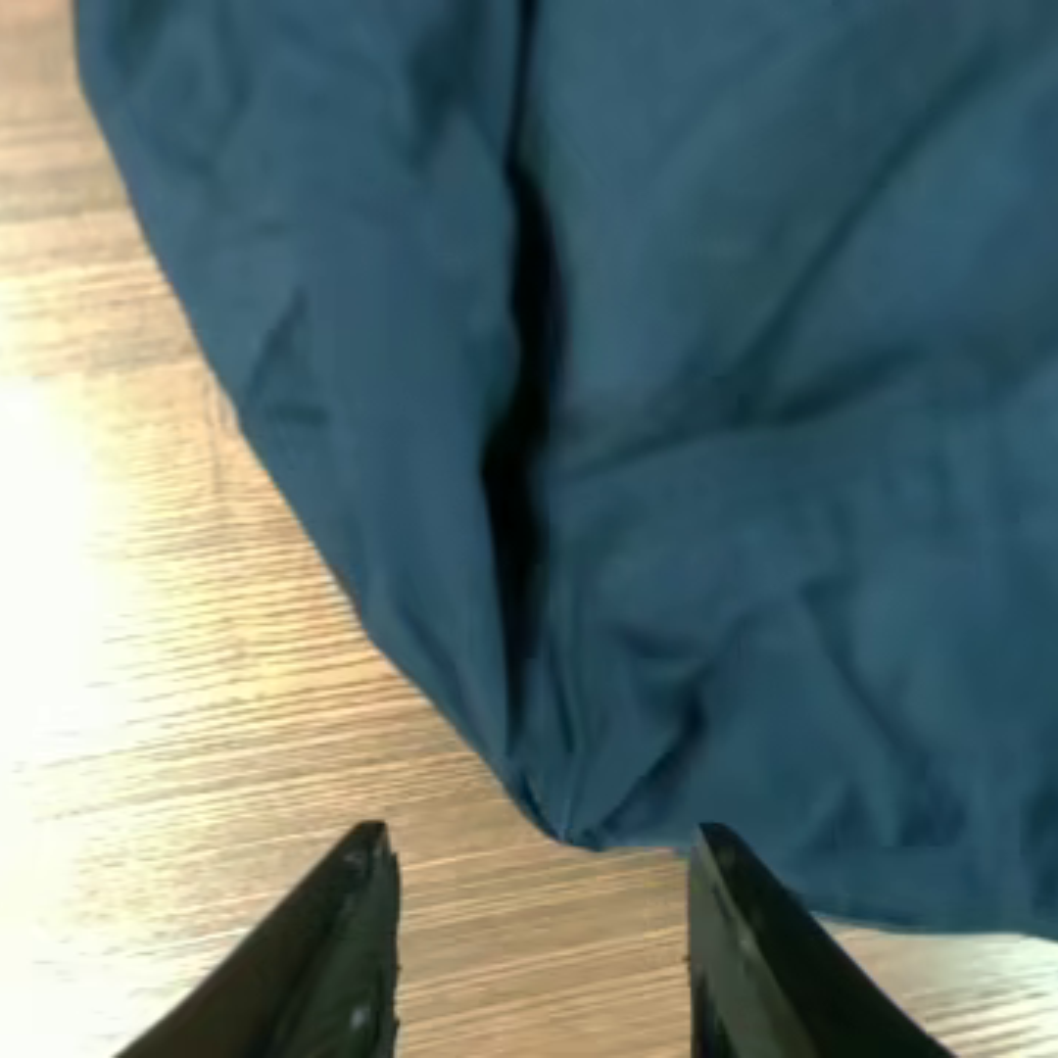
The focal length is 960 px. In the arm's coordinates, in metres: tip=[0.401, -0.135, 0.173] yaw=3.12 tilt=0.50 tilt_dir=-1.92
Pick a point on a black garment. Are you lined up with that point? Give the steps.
Black garment: pixel (847, 362)
Spot straight below the gripper: (447, 678)
Error right in the image ≈ 0.115 m
Error up in the image ≈ 0.086 m
Image right, in the arm's axes = (cos(yaw), sin(yaw)) = (cos(3.12), sin(3.12)) = (-1.000, 0.022)
Image up, in the arm's axes = (-sin(yaw), cos(yaw)) = (-0.022, -1.000)
Move = error right × image right + error up × image up = 0.115 × (-1.000, 0.022) + 0.086 × (-0.022, -1.000) = (-0.117, -0.083) m
New position = tip + move = (0.401, -0.135) + (-0.117, -0.083) = (0.284, -0.218) m
Distance to move = √((-0.117)² + (-0.083)²) = 0.143 m
Lined up (within 0.02 m)? 0.143 ≥ 0.02, so no
